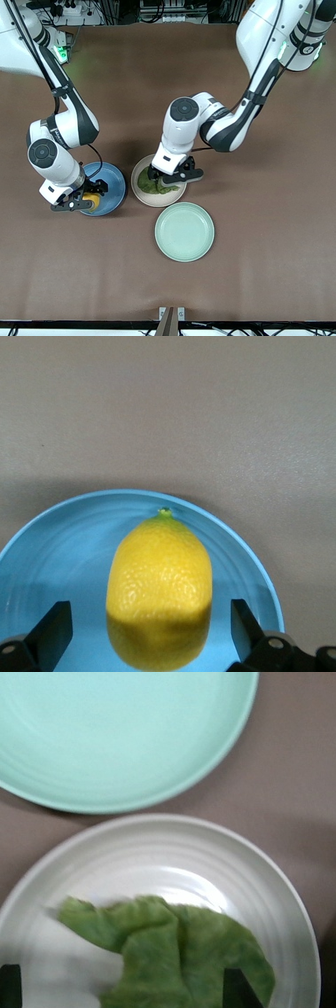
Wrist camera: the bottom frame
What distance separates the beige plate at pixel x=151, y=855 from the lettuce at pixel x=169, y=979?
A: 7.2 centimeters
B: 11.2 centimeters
A

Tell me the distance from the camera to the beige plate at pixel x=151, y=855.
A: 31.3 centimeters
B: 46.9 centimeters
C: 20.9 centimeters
C

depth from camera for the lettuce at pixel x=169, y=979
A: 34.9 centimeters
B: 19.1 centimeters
B

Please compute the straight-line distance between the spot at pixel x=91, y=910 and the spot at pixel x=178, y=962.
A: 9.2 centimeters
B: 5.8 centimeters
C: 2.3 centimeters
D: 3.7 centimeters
B

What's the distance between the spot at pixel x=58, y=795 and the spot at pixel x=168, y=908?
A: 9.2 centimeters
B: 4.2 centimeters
A

